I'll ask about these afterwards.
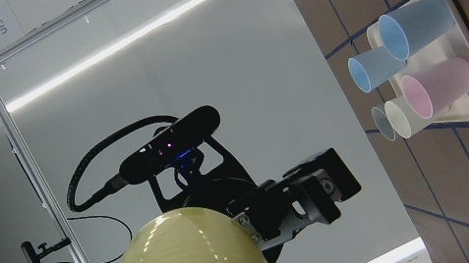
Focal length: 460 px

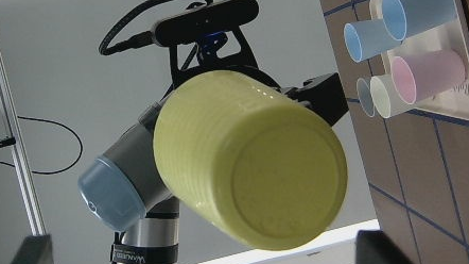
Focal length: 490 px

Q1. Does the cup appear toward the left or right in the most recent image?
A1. right

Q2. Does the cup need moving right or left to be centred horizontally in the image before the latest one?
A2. left

